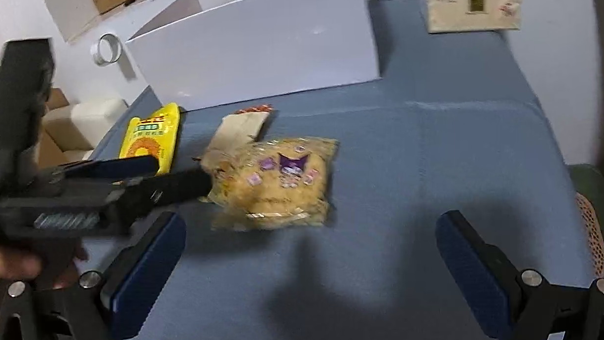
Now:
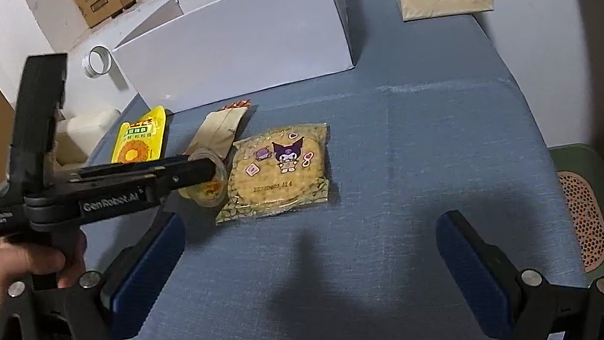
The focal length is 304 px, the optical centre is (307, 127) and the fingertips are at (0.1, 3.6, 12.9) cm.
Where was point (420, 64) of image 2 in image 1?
[448, 80]
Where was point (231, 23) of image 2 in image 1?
[256, 23]
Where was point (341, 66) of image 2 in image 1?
[368, 76]
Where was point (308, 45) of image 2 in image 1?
[334, 52]
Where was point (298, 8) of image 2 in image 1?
[325, 13]
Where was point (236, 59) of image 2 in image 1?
[259, 61]
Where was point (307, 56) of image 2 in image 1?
[332, 63]
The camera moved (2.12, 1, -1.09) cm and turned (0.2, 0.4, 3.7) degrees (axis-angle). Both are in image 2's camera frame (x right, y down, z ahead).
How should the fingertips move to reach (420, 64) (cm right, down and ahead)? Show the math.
In image 1: (448, 80)
Lens distortion: too large to triangulate
Estimated depth ≈ 29.9 cm
Right of the camera ≈ 11.9 cm
Down from the camera ≈ -6.6 cm
From the fingertips = (right, down, depth) − fingertips = (11.9, -6.6, 29.9) − (0.1, 3.6, 12.9) = (11.8, -10.2, 17.0) cm
Between the fingers? no
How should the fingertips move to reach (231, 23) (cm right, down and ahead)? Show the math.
In image 1: (256, 23)
Lens distortion: too large to triangulate
Estimated depth ≈ 29.7 cm
Right of the camera ≈ -7.9 cm
Down from the camera ≈ -10.8 cm
From the fingertips = (right, down, depth) − fingertips = (-7.9, -10.8, 29.7) − (0.1, 3.6, 12.9) = (-8.0, -14.4, 16.8) cm
Between the fingers? no
